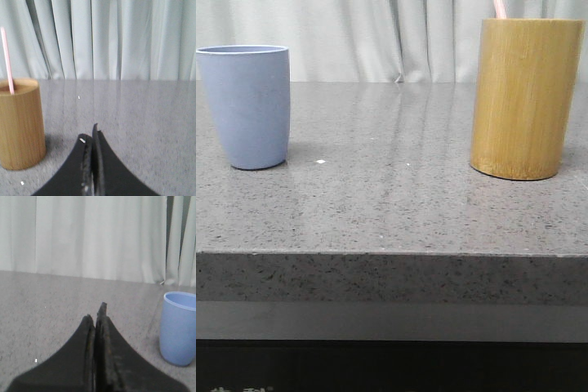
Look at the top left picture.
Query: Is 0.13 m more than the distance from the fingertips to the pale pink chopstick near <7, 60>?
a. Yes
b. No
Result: b. No
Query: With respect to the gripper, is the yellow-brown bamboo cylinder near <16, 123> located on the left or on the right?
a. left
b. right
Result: a. left
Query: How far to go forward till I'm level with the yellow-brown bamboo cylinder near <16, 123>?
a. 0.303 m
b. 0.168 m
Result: b. 0.168 m
